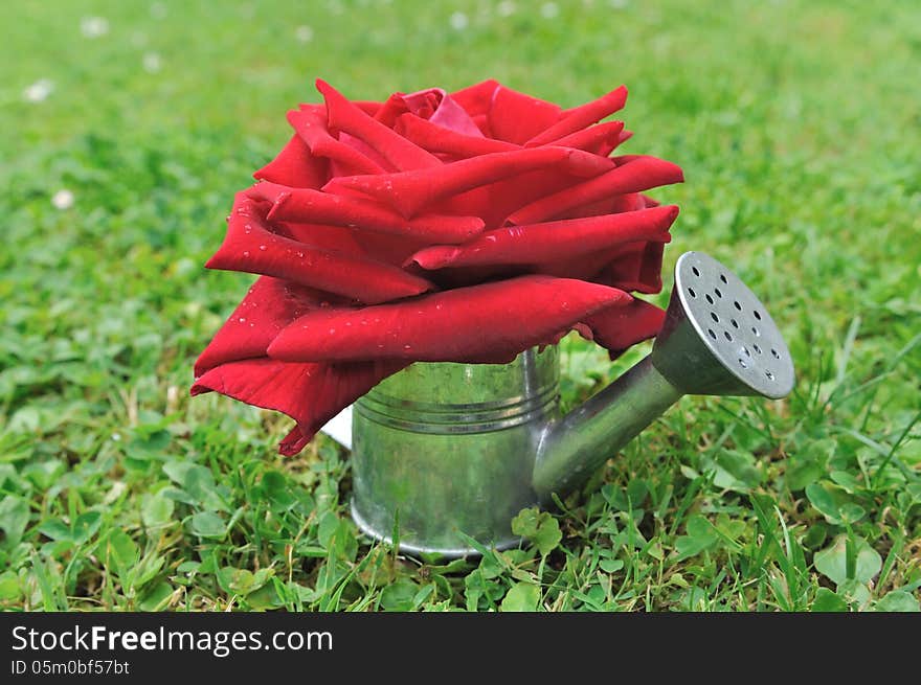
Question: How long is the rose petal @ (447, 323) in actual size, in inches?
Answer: roughly 2.8 inches

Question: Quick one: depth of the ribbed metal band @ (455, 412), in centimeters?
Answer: roughly 33.2 centimeters

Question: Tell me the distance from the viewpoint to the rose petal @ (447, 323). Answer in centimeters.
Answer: roughly 29.8 centimeters

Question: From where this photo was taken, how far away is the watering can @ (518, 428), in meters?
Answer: roughly 0.340 meters

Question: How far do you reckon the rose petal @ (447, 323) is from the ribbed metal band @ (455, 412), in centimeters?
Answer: roughly 4.0 centimeters

